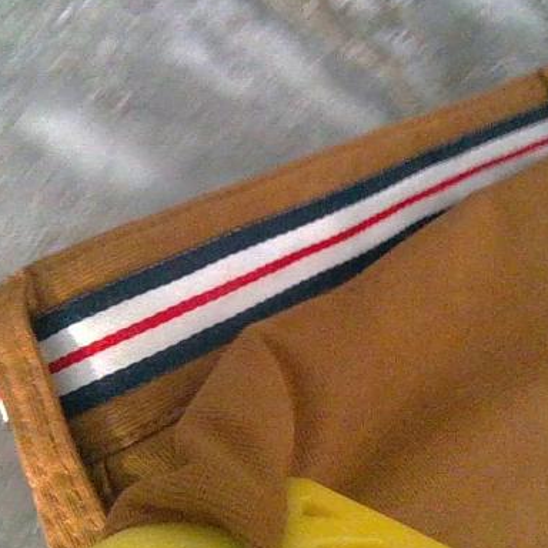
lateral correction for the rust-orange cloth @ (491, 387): right
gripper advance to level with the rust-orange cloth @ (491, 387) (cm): 5.0
